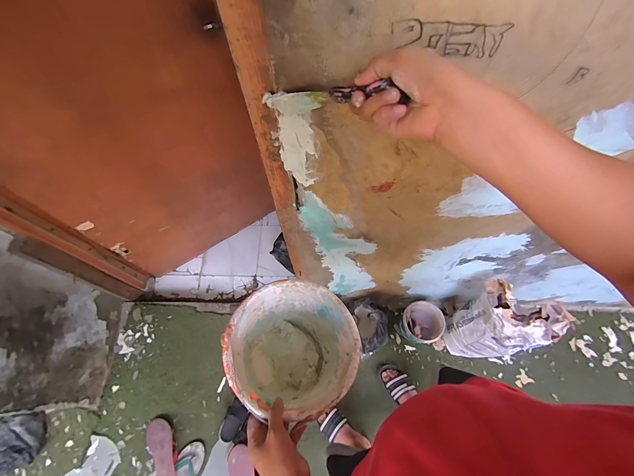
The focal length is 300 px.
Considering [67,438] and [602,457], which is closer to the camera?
[602,457]

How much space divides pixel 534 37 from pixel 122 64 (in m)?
1.025

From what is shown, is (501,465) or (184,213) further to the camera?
(184,213)

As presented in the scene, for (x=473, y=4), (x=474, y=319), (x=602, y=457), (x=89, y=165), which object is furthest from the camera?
(x=474, y=319)

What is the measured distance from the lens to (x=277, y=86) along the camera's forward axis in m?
0.405

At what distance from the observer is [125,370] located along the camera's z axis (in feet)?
4.391

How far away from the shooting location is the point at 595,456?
0.197 m

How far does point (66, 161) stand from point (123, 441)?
3.765ft

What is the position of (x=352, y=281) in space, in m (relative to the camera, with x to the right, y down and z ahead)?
(0.141, 0.175, 1.180)

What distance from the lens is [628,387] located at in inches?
49.78

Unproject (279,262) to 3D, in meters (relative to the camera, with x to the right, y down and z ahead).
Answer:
(-0.203, 0.133, 1.598)

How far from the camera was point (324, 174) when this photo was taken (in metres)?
0.578

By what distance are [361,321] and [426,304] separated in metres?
0.313

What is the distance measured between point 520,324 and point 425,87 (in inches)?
36.11

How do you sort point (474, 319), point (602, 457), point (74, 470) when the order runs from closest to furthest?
point (602, 457)
point (474, 319)
point (74, 470)

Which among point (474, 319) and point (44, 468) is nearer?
point (474, 319)

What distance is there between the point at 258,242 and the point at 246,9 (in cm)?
135.4

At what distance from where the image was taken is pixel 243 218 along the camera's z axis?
5.282 ft

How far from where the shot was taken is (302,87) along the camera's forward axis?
406 millimetres

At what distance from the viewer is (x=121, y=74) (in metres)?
0.893

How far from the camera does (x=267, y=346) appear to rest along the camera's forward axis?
2.208ft

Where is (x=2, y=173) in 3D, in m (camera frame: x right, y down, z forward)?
(-0.838, -0.170, 0.794)

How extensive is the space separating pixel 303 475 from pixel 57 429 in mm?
1480
